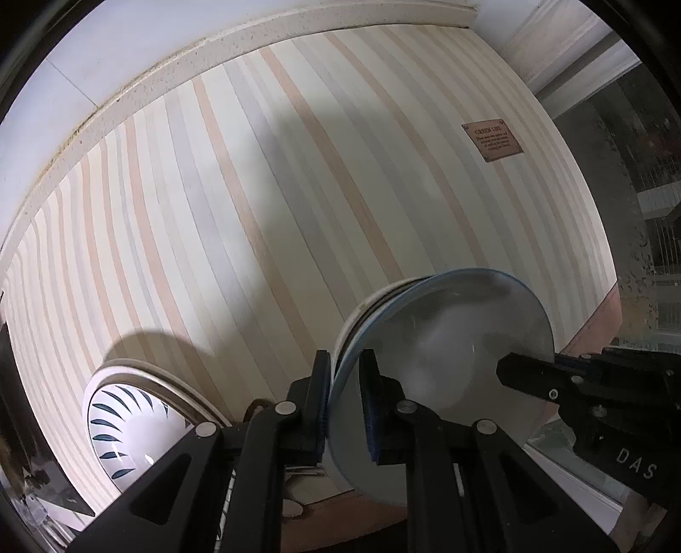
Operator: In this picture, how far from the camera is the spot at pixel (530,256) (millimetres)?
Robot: About 219 mm.
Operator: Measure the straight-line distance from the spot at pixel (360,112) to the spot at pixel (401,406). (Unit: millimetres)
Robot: About 240 mm.
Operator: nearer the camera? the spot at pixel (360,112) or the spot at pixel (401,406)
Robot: The spot at pixel (401,406).
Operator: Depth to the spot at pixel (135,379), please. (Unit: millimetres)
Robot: About 146 mm.
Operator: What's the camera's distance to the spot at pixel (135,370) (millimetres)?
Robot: About 146 mm.
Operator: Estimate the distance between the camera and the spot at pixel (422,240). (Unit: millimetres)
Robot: About 208 mm.
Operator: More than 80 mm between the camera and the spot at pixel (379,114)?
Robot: Yes.
